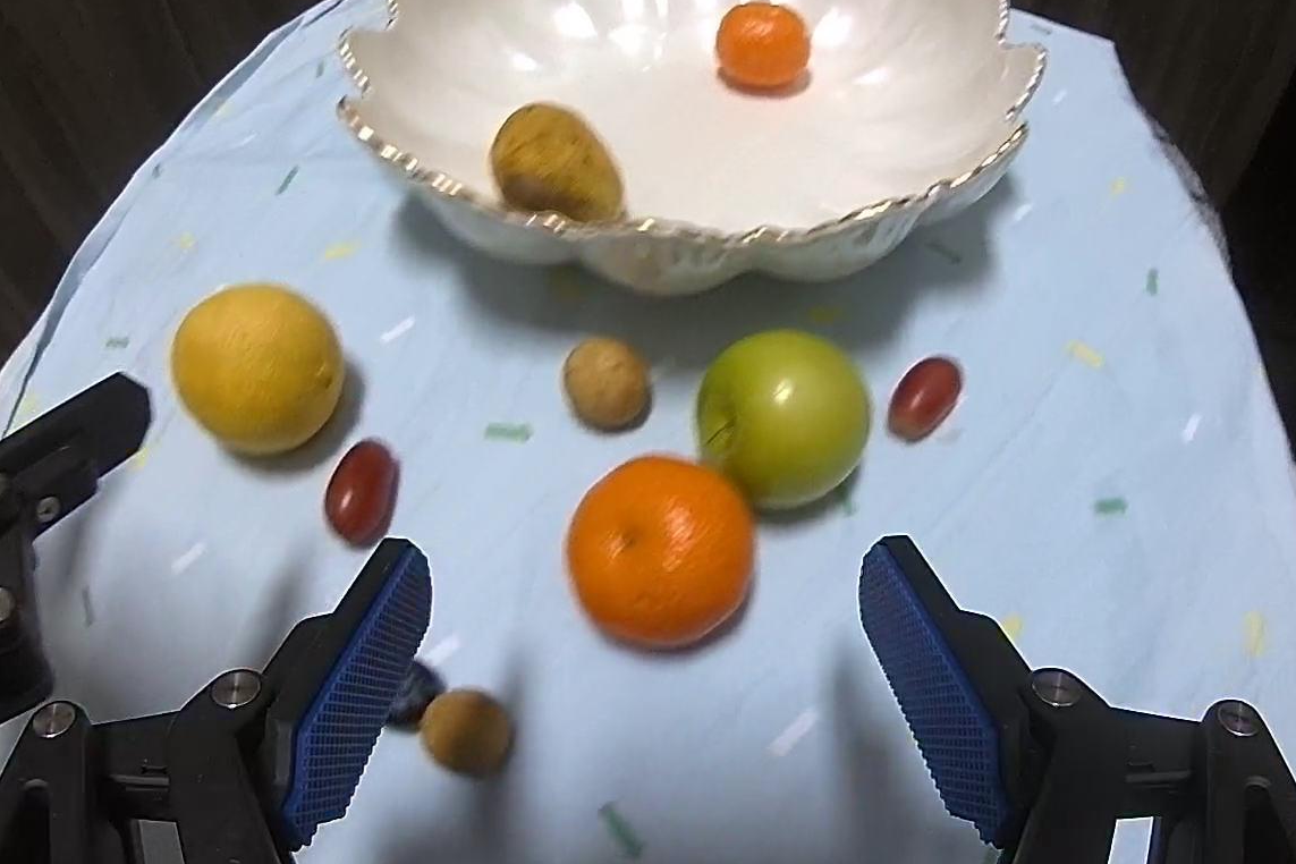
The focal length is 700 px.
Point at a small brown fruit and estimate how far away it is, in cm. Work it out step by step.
Location: (606, 382)
Edge pixels: (606, 337), (606, 432)
Span in pixels = 432 − 337 = 95 px
Actual span ≈ 2.8 cm
Distance from the camera = focal length × actual span / span in pixels = 700 × 2.8 / 95 = 20.6 cm
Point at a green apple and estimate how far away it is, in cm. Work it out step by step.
Location: (784, 416)
Edge pixels: (718, 354), (848, 475)
Span in pixels = √((848 − 718)² + (475 − 354)²) = 178 px
Actual span ≈ 4.6 cm
Distance from the camera = focal length × actual span / span in pixels = 700 × 4.6 / 178 = 18.1 cm
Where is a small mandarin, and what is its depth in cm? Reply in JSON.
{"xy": [759, 42], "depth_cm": 28.6}
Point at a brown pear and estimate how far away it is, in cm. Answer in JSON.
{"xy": [553, 164], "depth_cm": 21.4}
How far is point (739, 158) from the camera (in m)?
0.280
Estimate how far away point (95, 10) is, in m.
0.594
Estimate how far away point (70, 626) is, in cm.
16.8
